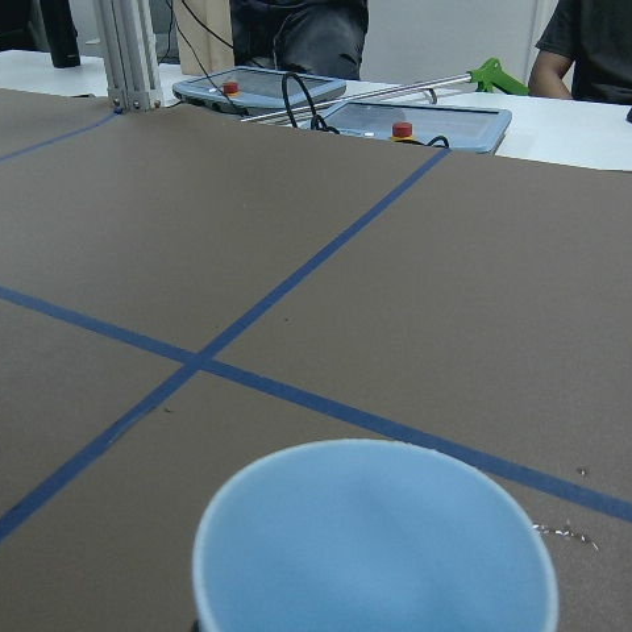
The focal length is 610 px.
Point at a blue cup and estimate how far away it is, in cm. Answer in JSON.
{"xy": [349, 533], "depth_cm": 15.7}
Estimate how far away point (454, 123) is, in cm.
93.3
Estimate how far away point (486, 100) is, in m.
1.16
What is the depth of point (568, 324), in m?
0.35
